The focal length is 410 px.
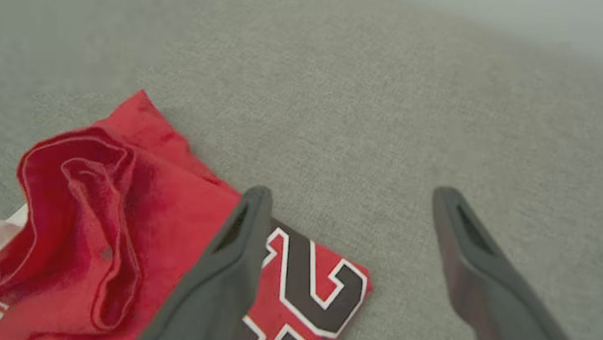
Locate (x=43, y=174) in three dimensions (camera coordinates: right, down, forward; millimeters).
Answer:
(-133, 2, 222)

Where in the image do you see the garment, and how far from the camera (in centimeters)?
[149, 230], 23.1 centimeters

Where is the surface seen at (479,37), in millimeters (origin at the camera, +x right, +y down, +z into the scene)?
(169, -126, 371)

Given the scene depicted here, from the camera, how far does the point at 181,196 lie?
0.800ft

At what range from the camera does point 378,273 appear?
236mm

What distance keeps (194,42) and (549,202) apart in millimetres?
313

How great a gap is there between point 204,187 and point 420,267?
0.450 feet

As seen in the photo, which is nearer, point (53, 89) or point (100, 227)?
point (100, 227)

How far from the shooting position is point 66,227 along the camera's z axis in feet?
0.73

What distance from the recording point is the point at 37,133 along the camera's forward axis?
0.32m

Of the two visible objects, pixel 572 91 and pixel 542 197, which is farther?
pixel 572 91

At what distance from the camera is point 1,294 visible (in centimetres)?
20.5

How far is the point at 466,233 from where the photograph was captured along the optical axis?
0.09 m

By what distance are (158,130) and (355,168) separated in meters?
0.14

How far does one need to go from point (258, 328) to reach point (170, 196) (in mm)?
94

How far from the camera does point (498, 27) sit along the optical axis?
522 mm

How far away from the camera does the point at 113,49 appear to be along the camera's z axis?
37.3 cm

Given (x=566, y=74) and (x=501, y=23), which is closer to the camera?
(x=566, y=74)
